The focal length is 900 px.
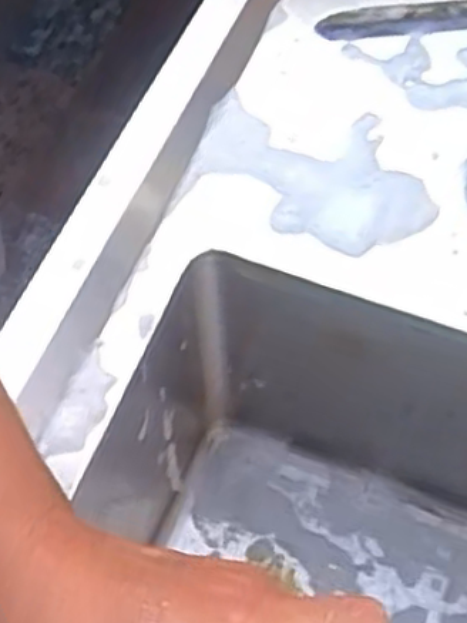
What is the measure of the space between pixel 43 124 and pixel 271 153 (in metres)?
1.127

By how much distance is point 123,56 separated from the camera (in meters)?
1.661

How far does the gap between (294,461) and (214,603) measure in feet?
1.503

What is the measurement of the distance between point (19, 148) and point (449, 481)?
1.131 meters

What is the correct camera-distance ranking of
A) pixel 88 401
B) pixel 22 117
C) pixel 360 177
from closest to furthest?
pixel 88 401 < pixel 360 177 < pixel 22 117

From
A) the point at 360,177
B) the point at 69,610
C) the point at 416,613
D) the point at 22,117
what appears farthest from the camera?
the point at 22,117

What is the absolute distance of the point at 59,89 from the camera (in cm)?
162.8

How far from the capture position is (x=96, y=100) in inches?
63.82

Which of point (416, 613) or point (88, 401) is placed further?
point (416, 613)

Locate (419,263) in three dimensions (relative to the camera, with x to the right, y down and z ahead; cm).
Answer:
(11.4, -3.0, 55.4)

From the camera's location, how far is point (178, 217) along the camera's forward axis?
0.565m

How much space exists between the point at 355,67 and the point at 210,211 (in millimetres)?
163

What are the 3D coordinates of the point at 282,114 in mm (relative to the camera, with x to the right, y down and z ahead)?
(34, -136, 611)

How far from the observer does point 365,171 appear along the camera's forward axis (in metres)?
0.582

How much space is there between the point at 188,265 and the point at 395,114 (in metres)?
0.183

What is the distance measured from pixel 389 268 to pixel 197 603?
291mm

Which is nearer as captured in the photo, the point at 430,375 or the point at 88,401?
the point at 88,401

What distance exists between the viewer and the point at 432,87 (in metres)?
0.616

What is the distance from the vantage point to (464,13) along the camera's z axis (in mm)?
642

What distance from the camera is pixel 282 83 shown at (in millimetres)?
626

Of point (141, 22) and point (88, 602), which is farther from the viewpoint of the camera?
point (141, 22)

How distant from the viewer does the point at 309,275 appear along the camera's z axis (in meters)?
0.548

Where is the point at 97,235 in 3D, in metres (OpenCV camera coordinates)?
(-0.082, -0.046, 0.540)
